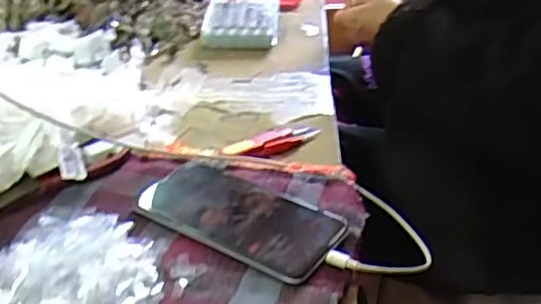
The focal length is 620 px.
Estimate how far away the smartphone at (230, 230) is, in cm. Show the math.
Edges: (153, 183), (323, 262)
Actual size across the view ≈ 14.7 cm
Size in the image = √((323 − 153)² + (262 − 183)²) = 187 px
Distance from the camera = focal length × actual size ÷ size in the image = 620 × 14.7 ÷ 187 = 48.7 cm
